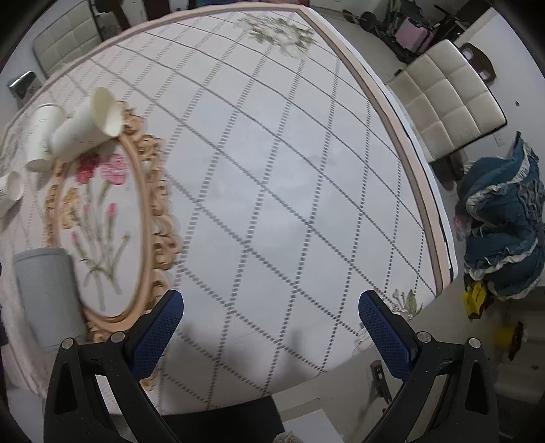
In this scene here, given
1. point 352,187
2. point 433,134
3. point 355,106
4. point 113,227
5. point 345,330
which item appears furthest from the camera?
point 433,134

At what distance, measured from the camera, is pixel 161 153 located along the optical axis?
20.3 centimetres

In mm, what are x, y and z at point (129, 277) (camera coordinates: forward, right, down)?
(182, -149, 48)

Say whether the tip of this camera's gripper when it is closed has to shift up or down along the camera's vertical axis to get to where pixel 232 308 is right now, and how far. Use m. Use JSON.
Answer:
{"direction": "down", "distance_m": 0.040}

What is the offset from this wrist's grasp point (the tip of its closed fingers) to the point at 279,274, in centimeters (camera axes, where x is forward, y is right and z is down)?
(7.9, 0.8, 0.6)

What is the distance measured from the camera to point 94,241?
0.585ft

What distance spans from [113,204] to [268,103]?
0.730 feet

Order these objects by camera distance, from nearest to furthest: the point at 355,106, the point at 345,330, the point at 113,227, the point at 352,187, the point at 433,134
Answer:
1. the point at 113,227
2. the point at 345,330
3. the point at 352,187
4. the point at 355,106
5. the point at 433,134

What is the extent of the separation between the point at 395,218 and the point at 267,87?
0.243 metres

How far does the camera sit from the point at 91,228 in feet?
0.588

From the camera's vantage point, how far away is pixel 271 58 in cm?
24.3

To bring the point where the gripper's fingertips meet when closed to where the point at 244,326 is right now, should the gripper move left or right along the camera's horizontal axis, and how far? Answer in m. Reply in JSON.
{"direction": "left", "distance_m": 0.027}

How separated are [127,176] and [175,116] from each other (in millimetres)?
92

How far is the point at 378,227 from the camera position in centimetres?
23.3

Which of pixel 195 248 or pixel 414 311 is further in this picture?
pixel 414 311

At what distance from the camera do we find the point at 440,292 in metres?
0.242

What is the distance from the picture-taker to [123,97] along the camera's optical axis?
0.658 feet

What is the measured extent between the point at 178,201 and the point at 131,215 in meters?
0.057

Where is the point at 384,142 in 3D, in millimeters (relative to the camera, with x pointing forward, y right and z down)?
(252, 164, -129)

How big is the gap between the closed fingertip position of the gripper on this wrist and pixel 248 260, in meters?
0.079

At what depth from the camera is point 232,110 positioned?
22.2 cm

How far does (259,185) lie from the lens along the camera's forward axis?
0.215 metres

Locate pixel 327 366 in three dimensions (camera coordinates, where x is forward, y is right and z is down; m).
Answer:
(0.202, 0.065, 0.156)

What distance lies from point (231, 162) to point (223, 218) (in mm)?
61

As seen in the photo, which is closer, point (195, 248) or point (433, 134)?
point (195, 248)
